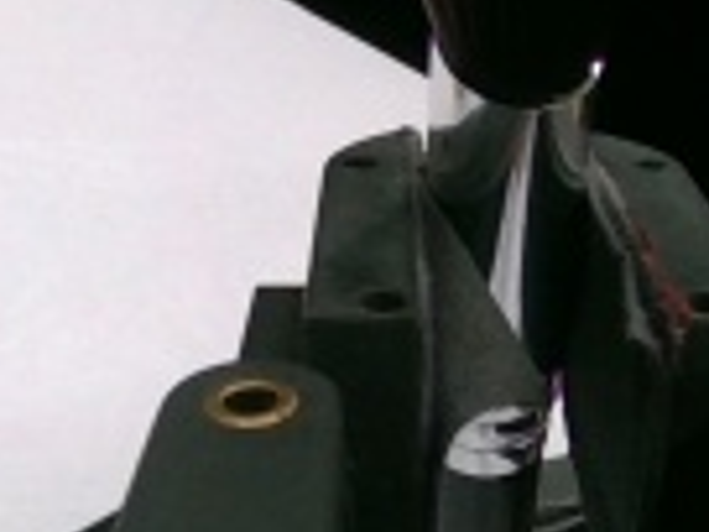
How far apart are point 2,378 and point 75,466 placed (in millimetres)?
32

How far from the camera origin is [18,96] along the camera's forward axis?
0.396m

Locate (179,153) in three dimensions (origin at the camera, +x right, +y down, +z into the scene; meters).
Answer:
(-0.062, -0.040, 0.401)

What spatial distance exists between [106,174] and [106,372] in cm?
10.2

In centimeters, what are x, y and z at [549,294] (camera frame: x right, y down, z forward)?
(1.7, 0.2, 9.7)

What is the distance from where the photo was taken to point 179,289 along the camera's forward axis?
0.330 meters

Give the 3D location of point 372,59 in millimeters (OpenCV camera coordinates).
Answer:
(9, -103, 560)

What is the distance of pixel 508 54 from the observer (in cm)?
8.4

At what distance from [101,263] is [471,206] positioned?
248 millimetres

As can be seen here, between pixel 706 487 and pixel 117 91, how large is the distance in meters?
0.375

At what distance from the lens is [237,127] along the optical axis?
0.438m

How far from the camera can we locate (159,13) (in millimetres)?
512

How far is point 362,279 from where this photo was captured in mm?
81

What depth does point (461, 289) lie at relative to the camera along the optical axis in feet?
0.290

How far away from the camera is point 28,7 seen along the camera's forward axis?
1.518 ft

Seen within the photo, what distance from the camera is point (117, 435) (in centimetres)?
27.0
